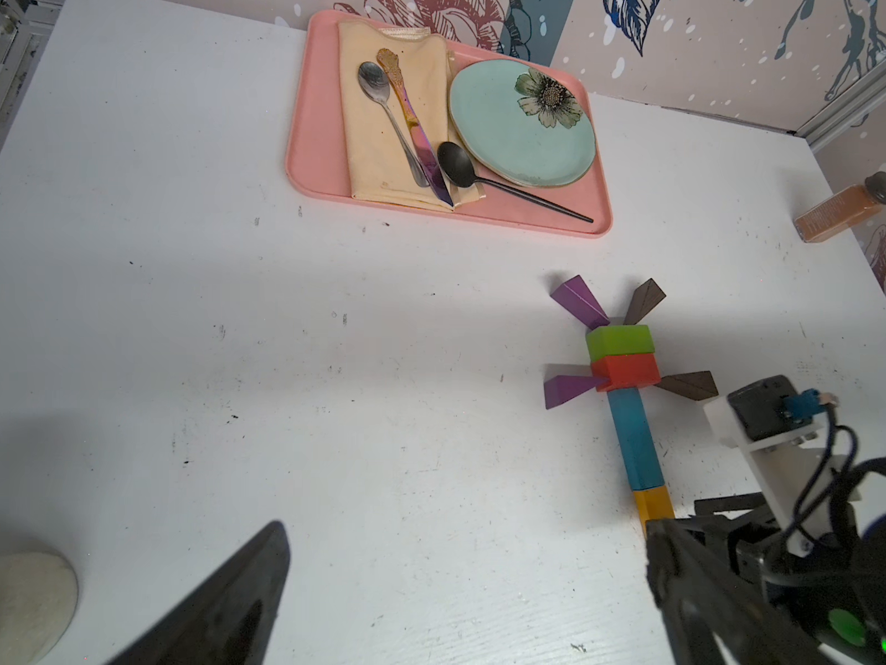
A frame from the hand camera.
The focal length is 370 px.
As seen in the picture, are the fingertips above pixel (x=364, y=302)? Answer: No.
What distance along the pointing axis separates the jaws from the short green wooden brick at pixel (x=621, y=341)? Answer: Approximately 277 mm.
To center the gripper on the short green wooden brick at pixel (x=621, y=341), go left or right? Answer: Right.
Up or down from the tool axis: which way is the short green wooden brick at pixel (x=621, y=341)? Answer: Down.
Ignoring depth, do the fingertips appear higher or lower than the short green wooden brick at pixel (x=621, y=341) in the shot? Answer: Lower.
